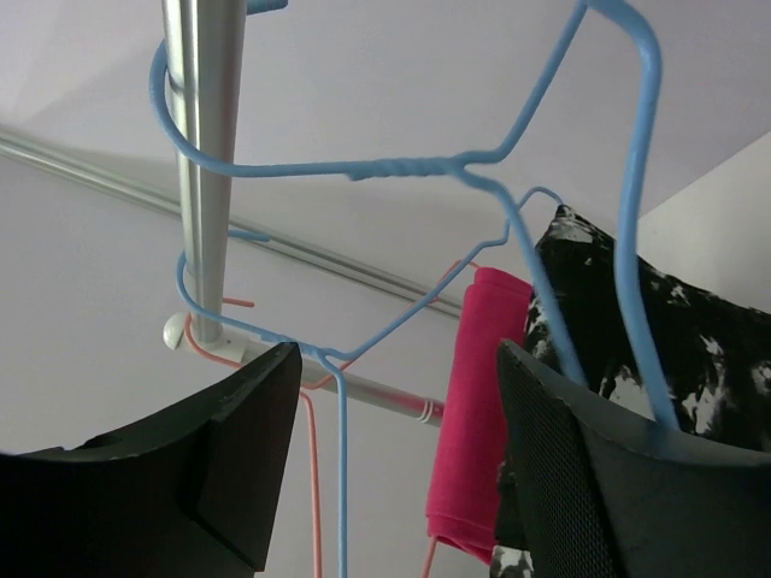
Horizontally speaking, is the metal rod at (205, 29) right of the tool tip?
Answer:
no
